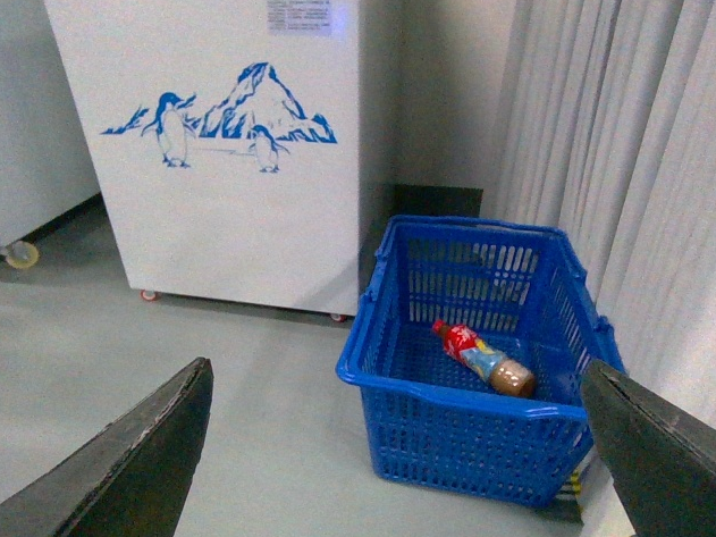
Prompt: What's the camera's distance to pixel (x=554, y=451)?
Response: 52.7 centimetres

Prompt: Is pixel (x=609, y=224) at less than 100 centimetres from the camera? (Y/N)
Response: Y

Prompt: Depth estimate for pixel (x=541, y=120), please.
Response: 95.3 centimetres

